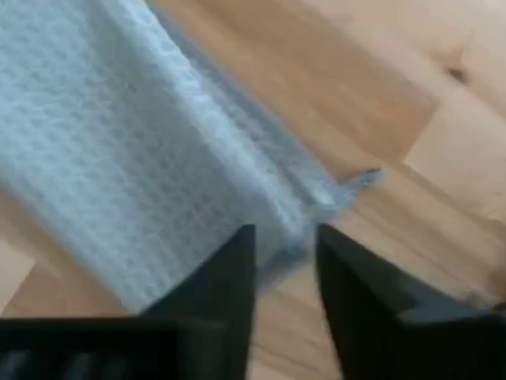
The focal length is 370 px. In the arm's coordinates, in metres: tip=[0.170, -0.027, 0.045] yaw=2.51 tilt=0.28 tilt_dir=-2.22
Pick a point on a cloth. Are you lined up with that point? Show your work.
Cloth: pixel (40, 66)
Going straight down, the gripper lands at: (277, 209)
Gap right in the picture ≈ -0.104 m
Gap up in the picture ≈ 0.063 m
Picture right, in the arm's axes = (cos(yaw), sin(yaw)) = (cos(2.51), sin(2.51)) = (-0.807, 0.590)
Picture up, in the arm's axes = (-sin(yaw), cos(yaw)) = (-0.590, -0.807)
Move = gap right · picture right + gap up · picture up = -0.104 · (-0.807, 0.590) + 0.063 · (-0.590, -0.807) = (0.047, -0.112) m
Target = tip + move = (0.170, -0.027) + (0.047, -0.112) = (0.217, -0.139) m
Length of the move = √(0.047² + (-0.112)²) = 0.121 m
Lined up (within 0.02 m)? 0.121 ≥ 0.02, so no
